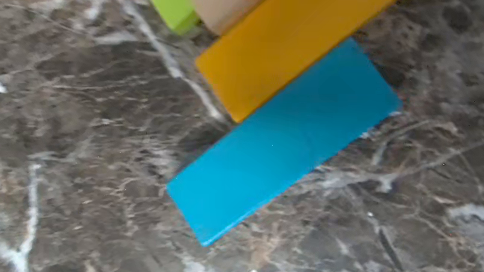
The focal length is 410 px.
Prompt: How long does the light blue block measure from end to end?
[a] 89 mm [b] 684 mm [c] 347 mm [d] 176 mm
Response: a

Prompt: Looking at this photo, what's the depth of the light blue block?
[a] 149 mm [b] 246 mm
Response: a

